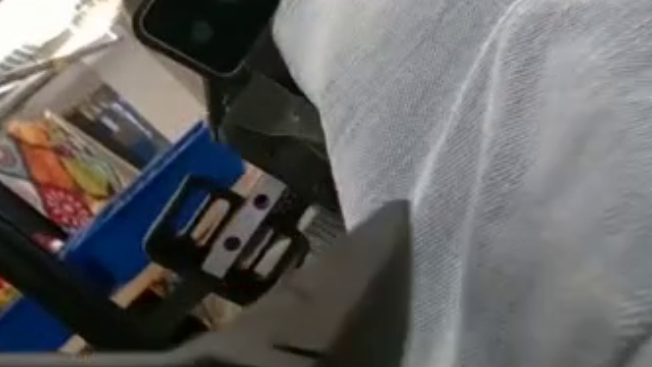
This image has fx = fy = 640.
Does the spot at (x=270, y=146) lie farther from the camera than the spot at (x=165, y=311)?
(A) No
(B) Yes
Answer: (A)
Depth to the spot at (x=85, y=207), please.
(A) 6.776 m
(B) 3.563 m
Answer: (B)
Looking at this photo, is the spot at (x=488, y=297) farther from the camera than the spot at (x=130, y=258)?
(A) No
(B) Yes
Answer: (A)
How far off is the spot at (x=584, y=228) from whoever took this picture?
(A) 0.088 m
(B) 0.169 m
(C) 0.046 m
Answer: (A)
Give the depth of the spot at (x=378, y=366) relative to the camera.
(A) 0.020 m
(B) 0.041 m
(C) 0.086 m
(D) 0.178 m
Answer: (C)
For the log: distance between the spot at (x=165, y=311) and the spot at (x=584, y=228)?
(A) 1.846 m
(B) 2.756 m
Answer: (B)
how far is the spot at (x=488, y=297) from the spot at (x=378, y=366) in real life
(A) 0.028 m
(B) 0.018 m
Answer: (A)
